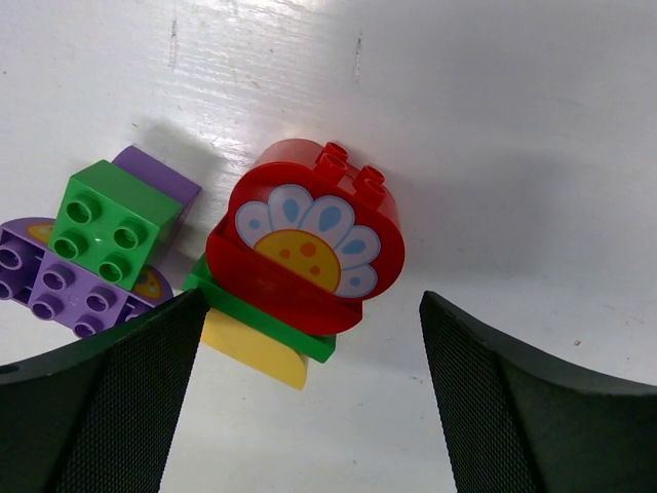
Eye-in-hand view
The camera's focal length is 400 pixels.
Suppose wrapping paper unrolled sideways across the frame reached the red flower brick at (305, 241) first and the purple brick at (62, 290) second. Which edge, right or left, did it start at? right
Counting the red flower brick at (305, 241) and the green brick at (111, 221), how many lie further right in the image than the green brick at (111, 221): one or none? one
